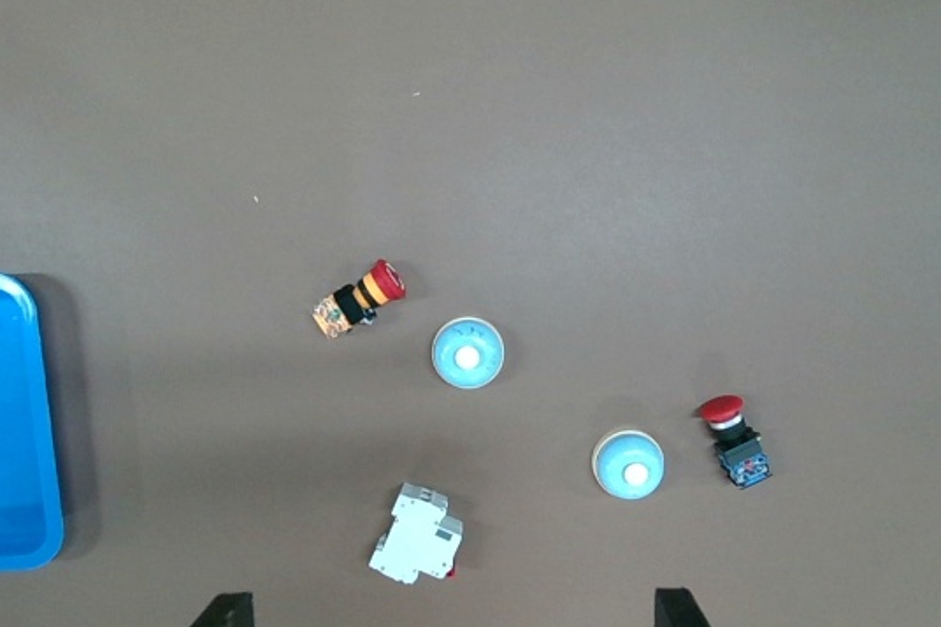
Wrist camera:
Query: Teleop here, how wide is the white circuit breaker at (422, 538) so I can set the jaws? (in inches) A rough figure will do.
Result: 2 inches
